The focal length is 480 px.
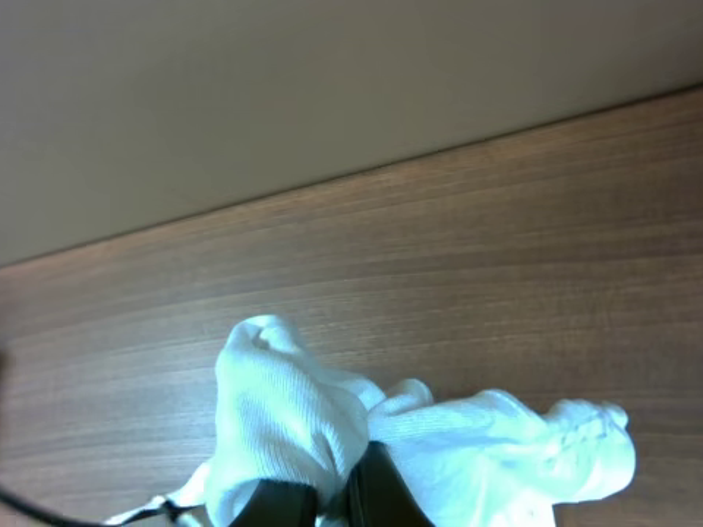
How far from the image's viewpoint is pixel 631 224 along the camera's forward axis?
0.36 meters

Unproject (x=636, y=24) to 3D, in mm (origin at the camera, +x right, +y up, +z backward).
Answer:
(182, 154, -306)

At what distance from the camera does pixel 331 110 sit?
36.5cm

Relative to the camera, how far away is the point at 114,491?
45.2 cm

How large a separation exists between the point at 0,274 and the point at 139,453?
1.145 feet

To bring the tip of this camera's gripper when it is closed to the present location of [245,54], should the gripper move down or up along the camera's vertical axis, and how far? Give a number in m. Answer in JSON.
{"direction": "up", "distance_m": 0.170}

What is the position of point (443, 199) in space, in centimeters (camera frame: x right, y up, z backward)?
(8.0, 5.6, -41.7)

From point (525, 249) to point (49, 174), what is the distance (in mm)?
419

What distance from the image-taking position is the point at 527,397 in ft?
1.14

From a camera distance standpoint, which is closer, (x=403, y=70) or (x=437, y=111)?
(x=403, y=70)

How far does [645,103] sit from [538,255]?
5.85 inches

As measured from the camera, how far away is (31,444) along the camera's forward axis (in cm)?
50.8

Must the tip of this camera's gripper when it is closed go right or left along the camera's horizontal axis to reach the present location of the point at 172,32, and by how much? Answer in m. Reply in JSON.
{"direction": "left", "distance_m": 0.107}

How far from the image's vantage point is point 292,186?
472 millimetres

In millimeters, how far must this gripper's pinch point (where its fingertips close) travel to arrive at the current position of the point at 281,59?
279

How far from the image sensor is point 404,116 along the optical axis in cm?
38.0

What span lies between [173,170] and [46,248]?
26.4 centimetres

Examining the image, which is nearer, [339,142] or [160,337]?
[339,142]

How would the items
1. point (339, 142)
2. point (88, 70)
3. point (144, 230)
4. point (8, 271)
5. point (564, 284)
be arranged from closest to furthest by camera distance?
point (88, 70) → point (564, 284) → point (339, 142) → point (144, 230) → point (8, 271)

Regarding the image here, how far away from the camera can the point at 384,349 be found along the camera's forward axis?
1.302ft

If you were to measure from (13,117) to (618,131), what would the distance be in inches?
18.33

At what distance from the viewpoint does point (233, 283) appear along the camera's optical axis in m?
0.47

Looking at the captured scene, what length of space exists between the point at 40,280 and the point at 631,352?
636 mm

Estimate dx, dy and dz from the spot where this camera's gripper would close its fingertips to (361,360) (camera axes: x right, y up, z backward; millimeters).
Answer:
(10, -48, -307)

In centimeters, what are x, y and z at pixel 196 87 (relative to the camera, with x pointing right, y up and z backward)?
(-10.9, 12.4, -32.9)

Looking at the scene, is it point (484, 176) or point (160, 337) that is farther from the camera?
point (160, 337)

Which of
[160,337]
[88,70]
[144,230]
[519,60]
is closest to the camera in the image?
[88,70]
